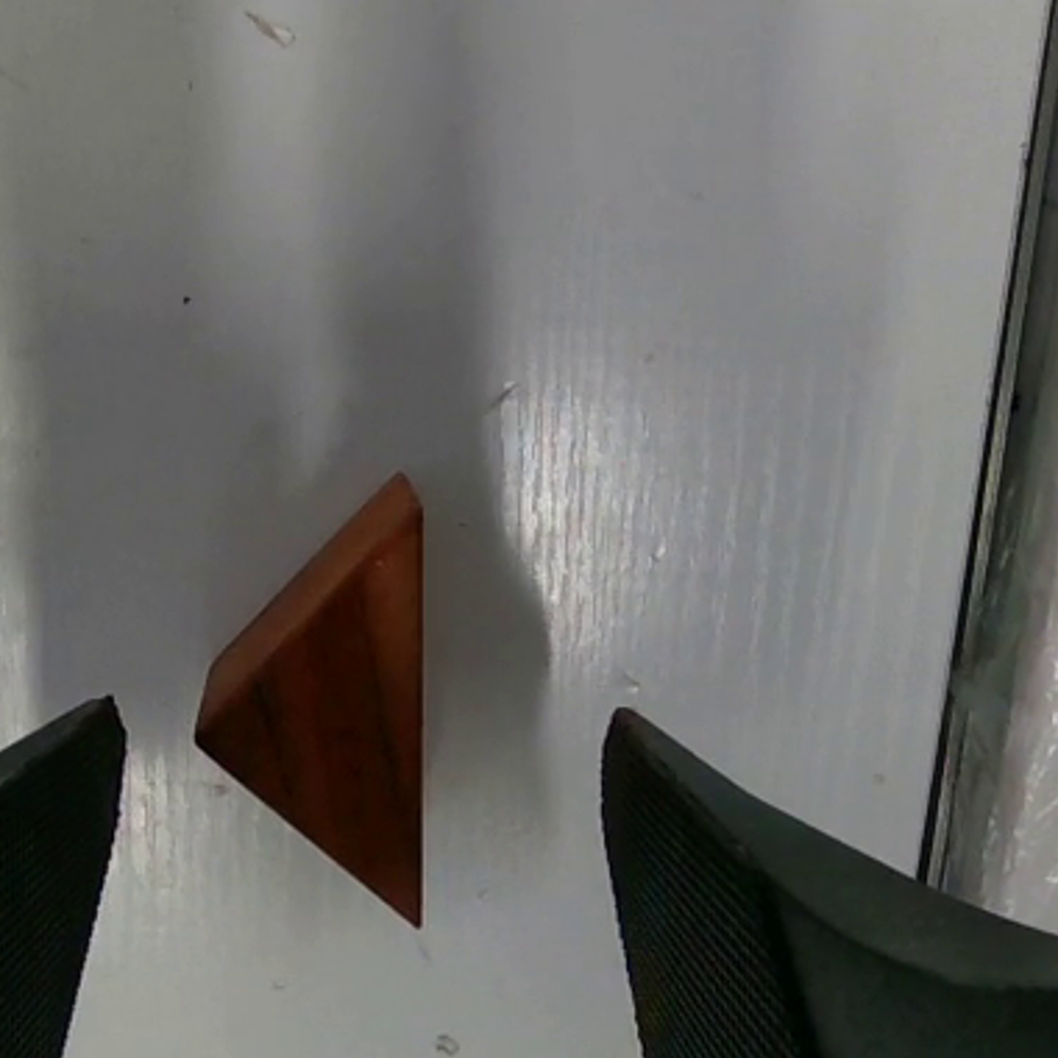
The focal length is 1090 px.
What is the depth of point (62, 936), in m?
0.13
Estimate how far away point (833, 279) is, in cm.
15.7
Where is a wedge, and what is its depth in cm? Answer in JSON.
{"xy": [335, 705], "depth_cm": 14.0}
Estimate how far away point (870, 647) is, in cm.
17.4
